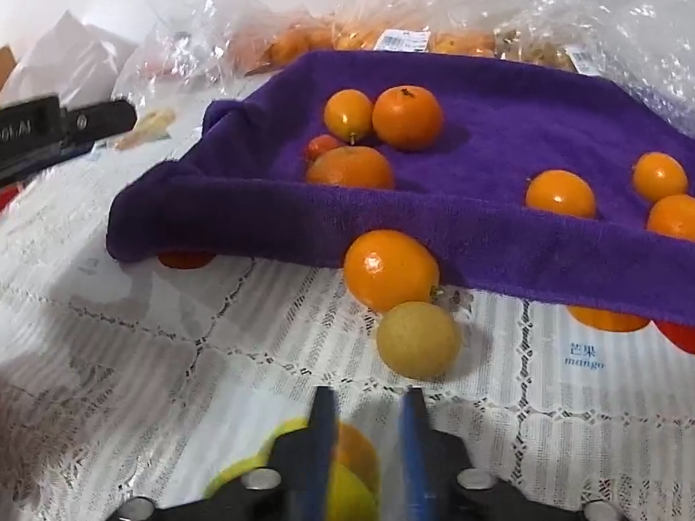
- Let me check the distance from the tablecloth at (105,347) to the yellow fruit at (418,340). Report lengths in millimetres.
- My estimate is 138 millimeters.
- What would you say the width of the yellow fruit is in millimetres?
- Looks like 28 millimeters.
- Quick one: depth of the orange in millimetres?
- Close to 147 millimeters.
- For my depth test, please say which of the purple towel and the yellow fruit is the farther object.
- the purple towel
